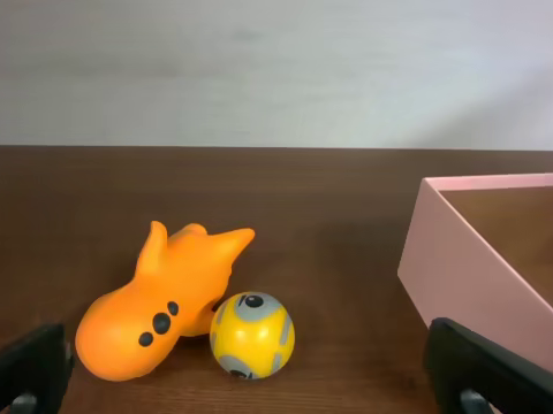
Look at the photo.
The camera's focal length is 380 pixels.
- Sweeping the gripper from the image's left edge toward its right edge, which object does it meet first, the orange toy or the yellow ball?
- The orange toy
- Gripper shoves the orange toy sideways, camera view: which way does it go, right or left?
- Left
